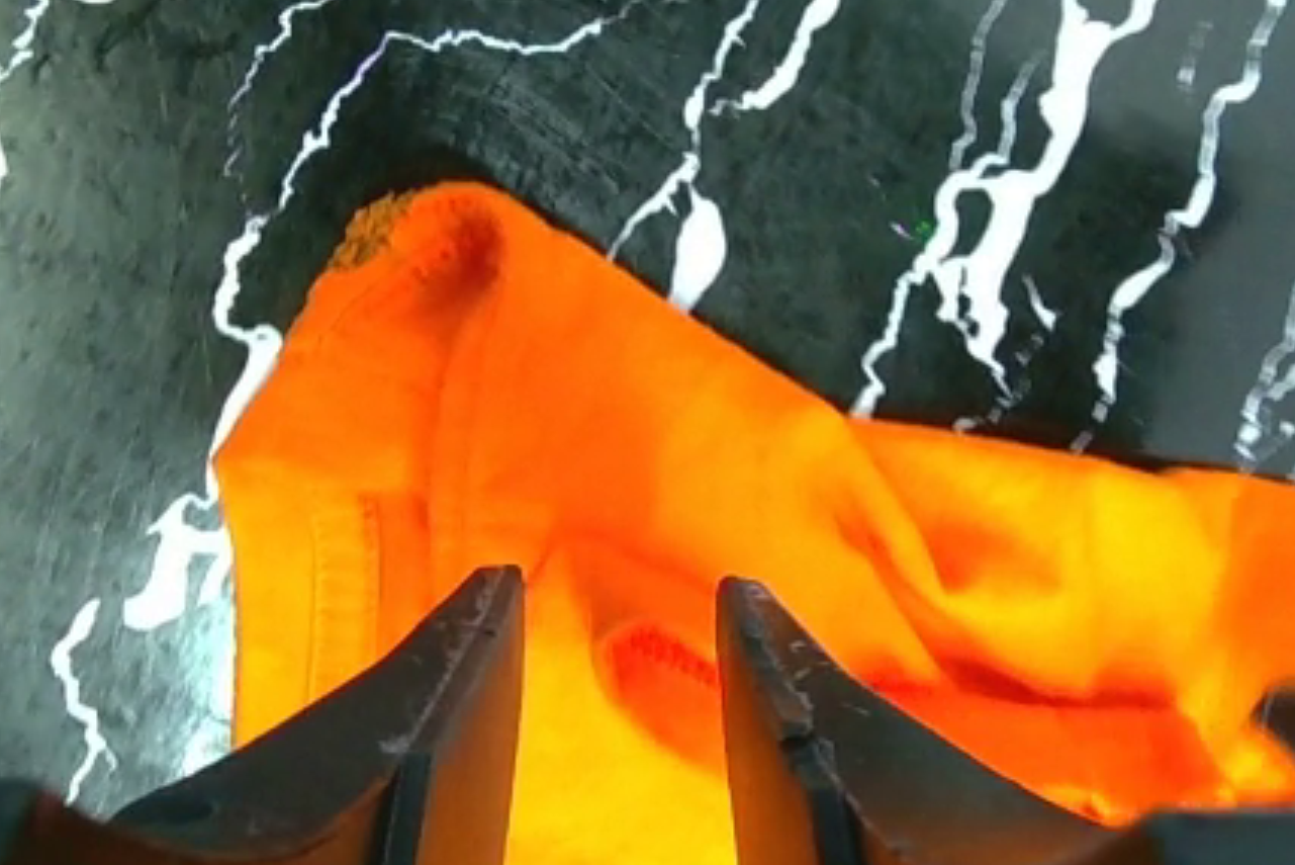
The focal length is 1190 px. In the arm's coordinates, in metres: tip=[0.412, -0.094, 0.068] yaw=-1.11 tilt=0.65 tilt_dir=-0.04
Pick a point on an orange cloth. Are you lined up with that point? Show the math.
Orange cloth: at (571, 420)
Spot straight below the gripper: (541, 517)
Offset right in the image: about 0.006 m
Offset up in the image: about 0.014 m
Image right, in the arm's axes = (cos(yaw), sin(yaw)) = (cos(-1.11), sin(-1.11)) = (0.445, -0.896)
Image up, in the arm's axes = (-sin(yaw), cos(yaw)) = (0.896, 0.445)
Move = offset right * image right + offset up * image up = 0.006 * (0.445, -0.896) + 0.014 * (0.896, 0.445) = (0.015, 0.001) m
New position = tip + move = (0.412, -0.094) + (0.015, 0.001) = (0.427, -0.093) m
Length of the move = sqrt(0.015^2 + 0.001^2) = 0.015 m
Lined up (within 0.02 m)? 0.015 < 0.02, so yes
